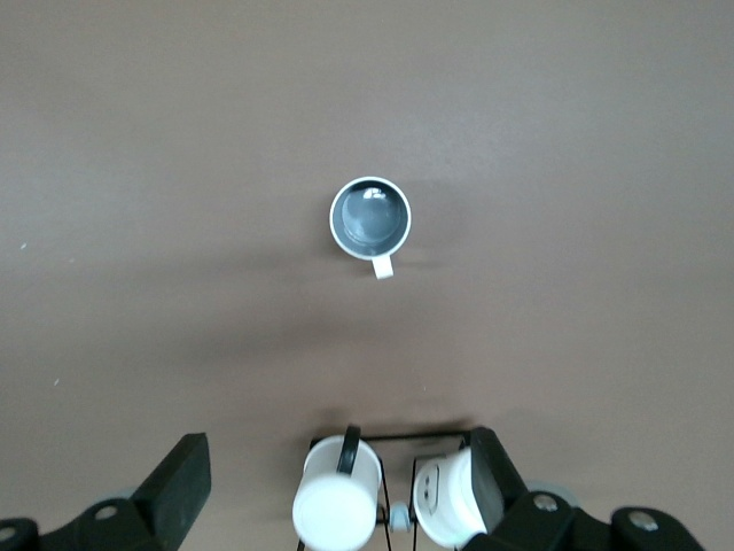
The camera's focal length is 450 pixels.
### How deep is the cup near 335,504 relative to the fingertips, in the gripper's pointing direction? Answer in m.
The cup near 335,504 is 0.262 m ahead.

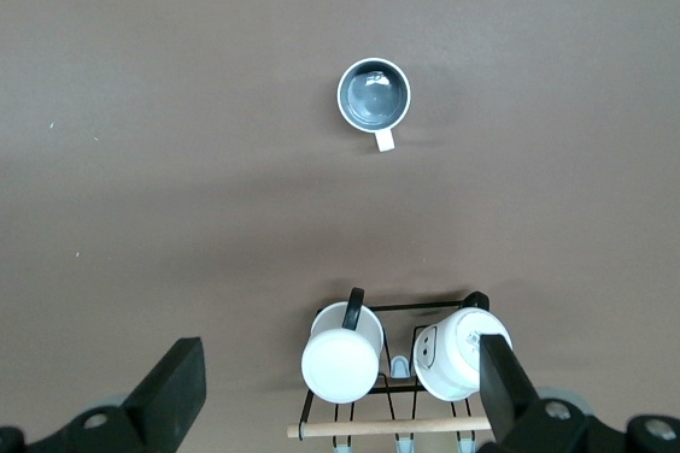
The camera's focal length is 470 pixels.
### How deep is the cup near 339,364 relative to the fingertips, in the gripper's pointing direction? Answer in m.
The cup near 339,364 is 0.333 m ahead.

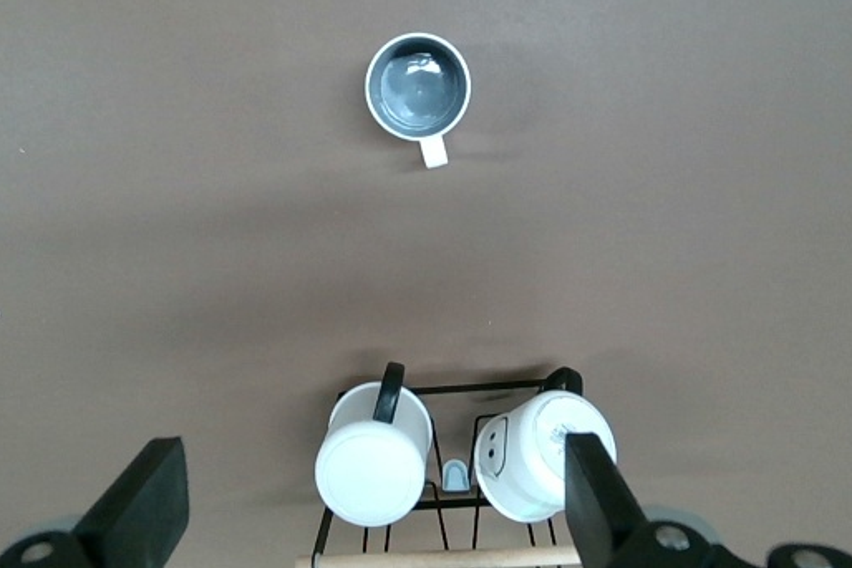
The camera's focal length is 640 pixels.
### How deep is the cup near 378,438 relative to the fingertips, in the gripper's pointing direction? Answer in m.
The cup near 378,438 is 0.317 m ahead.

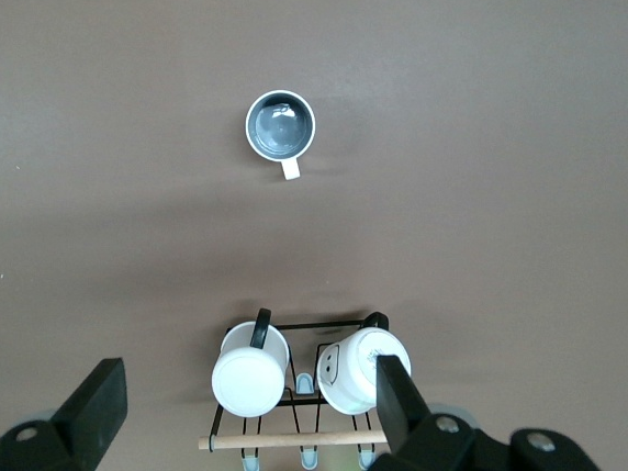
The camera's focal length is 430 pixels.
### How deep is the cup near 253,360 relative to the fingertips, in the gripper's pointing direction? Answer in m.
The cup near 253,360 is 0.317 m ahead.

